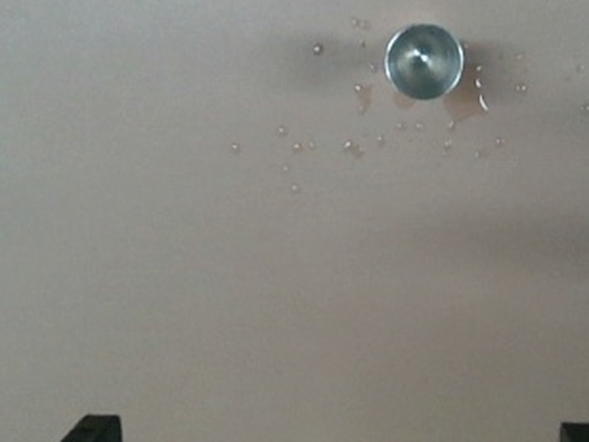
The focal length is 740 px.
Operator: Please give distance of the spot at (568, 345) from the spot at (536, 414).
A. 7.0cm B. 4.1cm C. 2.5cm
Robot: A
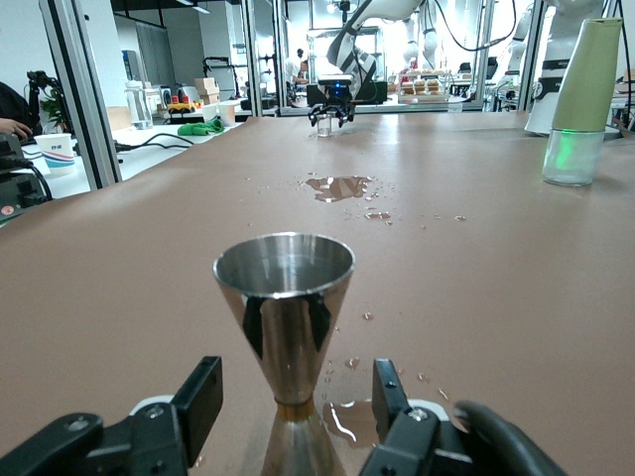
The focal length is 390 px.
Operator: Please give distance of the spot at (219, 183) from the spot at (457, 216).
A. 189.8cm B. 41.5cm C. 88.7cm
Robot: B
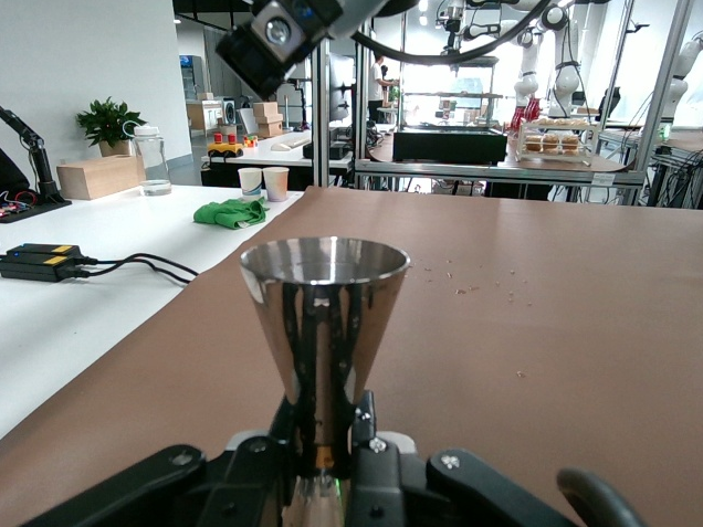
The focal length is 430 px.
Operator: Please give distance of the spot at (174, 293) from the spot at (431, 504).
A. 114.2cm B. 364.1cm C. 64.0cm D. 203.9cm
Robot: C
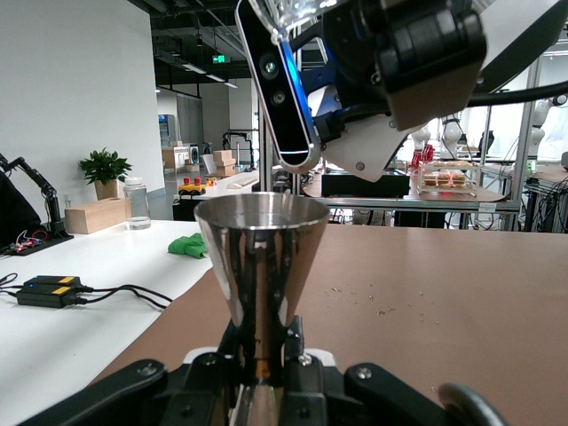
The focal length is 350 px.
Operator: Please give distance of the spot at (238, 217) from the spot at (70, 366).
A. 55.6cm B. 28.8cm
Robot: A
